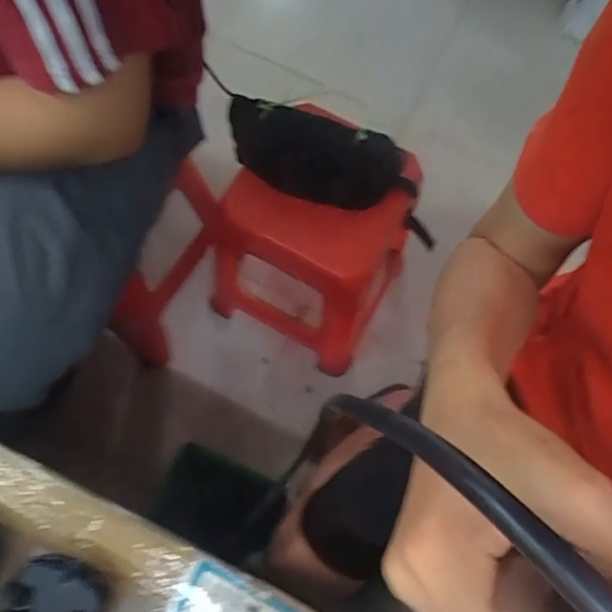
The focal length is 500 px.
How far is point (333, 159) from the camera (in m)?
0.702
